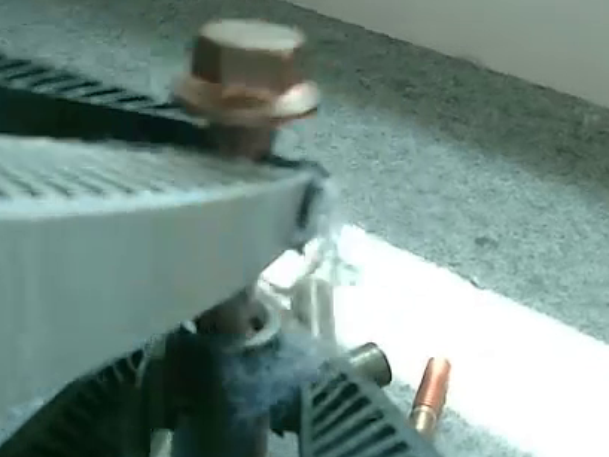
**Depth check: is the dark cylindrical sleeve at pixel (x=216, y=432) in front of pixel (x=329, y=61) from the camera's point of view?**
Yep

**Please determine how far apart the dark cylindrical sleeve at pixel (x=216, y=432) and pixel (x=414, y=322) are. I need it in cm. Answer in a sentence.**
From the dark cylindrical sleeve at pixel (x=216, y=432) to pixel (x=414, y=322) it is 18.0 centimeters.

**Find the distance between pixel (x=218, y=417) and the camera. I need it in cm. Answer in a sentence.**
Along the camera's viewing axis, pixel (x=218, y=417) is 11.2 centimeters out.

